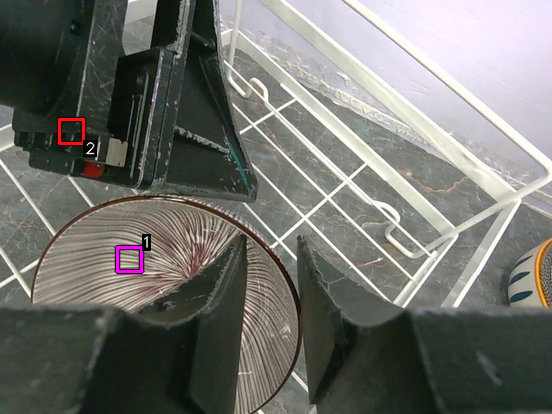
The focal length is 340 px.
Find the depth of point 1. 6.9 inches
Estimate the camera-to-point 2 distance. 4.4 inches
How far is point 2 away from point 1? 3.2 inches
